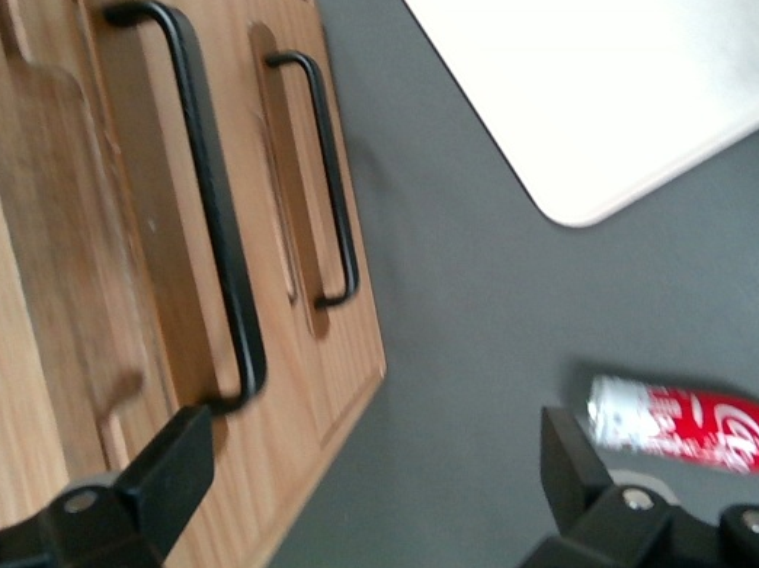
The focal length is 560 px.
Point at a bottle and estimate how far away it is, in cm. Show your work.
Pixel: (726, 429)
Edge pixels: (719, 468), (733, 397)
Span in the image = sqrt((733 - 719)^2 + (468 - 397)^2) = 72 px
Physical span: about 5.5 cm
Distance from the camera = focal length * physical span / span in the image = 560 * 5.5 / 72 = 42.8 cm
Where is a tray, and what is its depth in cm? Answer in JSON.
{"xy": [617, 6], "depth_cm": 42.2}
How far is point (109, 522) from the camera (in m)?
0.090
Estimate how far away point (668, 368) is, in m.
0.449
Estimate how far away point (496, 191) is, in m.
0.460
